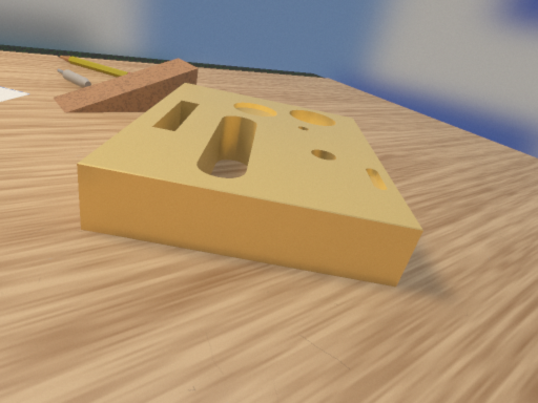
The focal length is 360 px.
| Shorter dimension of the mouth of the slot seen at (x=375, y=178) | 0.8 centimeters |
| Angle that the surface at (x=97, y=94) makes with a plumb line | 70° |
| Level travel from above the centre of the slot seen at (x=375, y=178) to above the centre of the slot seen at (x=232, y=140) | 9.1 centimeters |
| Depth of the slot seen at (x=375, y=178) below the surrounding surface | 0.5 centimeters |
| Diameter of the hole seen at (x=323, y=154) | 1.7 centimeters |
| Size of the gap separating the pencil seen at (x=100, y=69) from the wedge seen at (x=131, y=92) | 6.1 centimeters |
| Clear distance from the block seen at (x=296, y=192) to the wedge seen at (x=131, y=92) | 2.5 centimeters |
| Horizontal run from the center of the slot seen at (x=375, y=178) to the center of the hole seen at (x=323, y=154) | 3.8 centimeters |
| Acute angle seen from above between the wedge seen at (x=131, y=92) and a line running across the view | 39° |
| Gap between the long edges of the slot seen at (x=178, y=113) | 1.4 centimeters |
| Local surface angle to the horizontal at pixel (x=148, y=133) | 0° |
